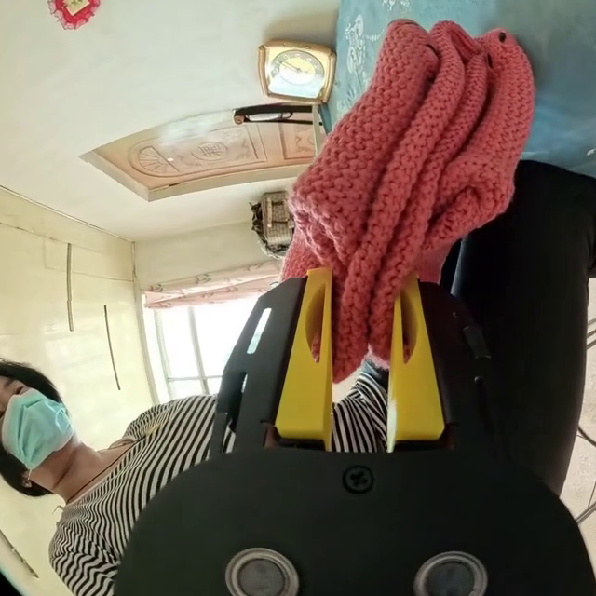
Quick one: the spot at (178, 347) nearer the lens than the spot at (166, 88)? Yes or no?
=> no
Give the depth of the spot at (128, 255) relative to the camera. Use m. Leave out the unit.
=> 3.52
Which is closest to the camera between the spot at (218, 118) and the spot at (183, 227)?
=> spot at (218, 118)
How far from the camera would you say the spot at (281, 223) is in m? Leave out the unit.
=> 2.56
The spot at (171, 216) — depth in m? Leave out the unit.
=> 2.99
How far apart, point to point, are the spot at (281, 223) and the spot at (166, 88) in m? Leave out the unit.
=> 1.64
